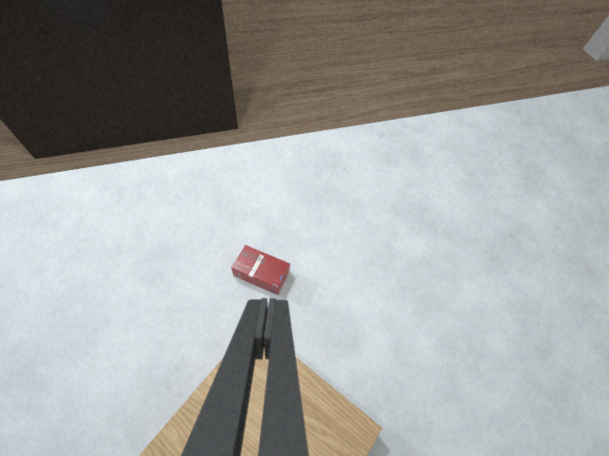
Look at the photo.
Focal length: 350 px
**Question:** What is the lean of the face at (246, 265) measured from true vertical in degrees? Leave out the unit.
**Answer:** 90

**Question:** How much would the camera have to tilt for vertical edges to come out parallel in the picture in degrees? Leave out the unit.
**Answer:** 58

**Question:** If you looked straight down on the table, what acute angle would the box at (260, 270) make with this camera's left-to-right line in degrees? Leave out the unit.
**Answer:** 23

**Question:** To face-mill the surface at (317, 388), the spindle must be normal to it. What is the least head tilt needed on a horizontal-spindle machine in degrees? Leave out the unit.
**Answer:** 90

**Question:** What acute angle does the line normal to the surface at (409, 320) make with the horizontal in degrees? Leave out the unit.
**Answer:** 90

